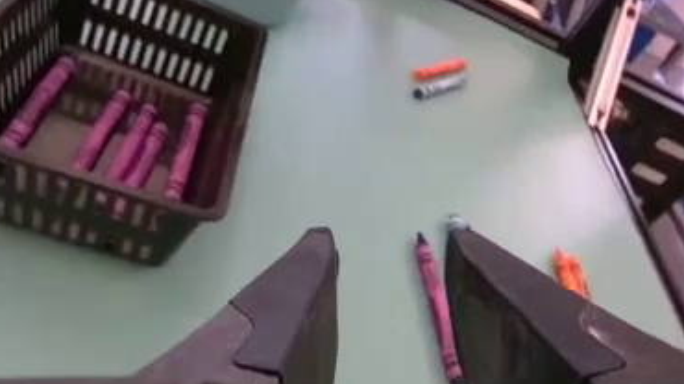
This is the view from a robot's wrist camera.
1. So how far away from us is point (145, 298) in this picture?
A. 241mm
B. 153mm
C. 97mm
A. 241mm
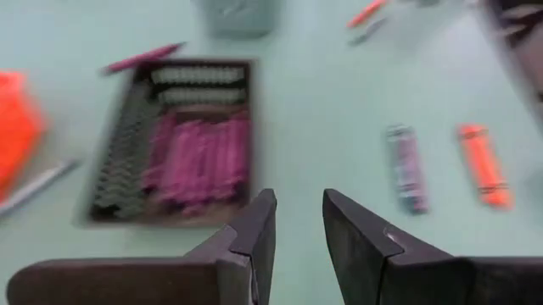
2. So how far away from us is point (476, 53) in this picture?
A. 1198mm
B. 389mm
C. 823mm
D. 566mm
B. 389mm
